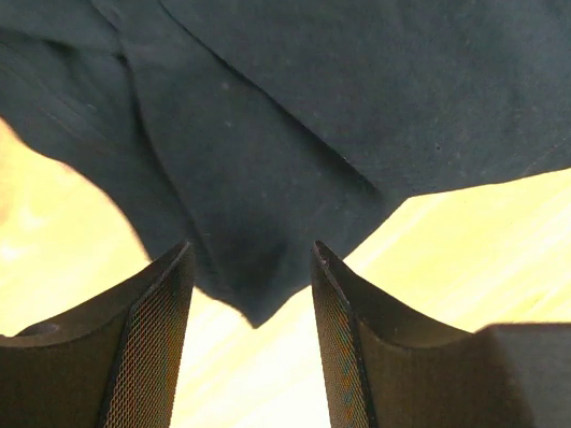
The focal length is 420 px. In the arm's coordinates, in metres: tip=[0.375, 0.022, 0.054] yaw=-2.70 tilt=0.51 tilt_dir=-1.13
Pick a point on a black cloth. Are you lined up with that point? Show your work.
Black cloth: pixel (351, 63)
Going straight down, the gripper lands at: (253, 203)
Offset right in the image ≈ 0.038 m
Offset up in the image ≈ 0.059 m
Image right, in the arm's axes = (cos(yaw), sin(yaw)) = (cos(-2.70), sin(-2.70)) = (-0.904, -0.427)
Image up, in the arm's axes = (-sin(yaw), cos(yaw)) = (0.427, -0.904)
Move = offset right × image right + offset up × image up = 0.038 × (-0.904, -0.427) + 0.059 × (0.427, -0.904) = (-0.009, -0.070) m
New position = tip + move = (0.375, 0.022) + (-0.009, -0.070) = (0.366, -0.048) m
Distance to move = √((-0.009)² + (-0.070)²) = 0.071 m
Lined up (within 0.02 m)? 0.071 ≥ 0.02, so no
